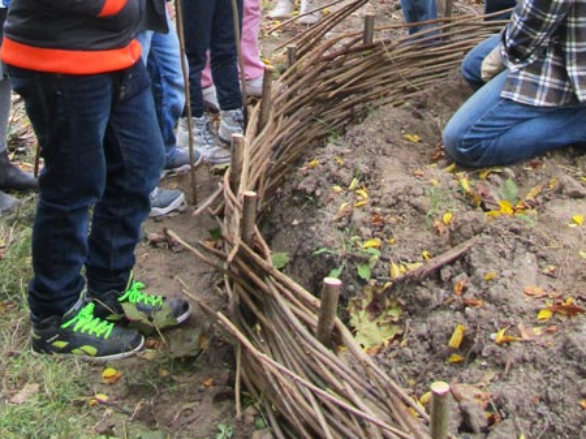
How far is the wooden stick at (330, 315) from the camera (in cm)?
204.5
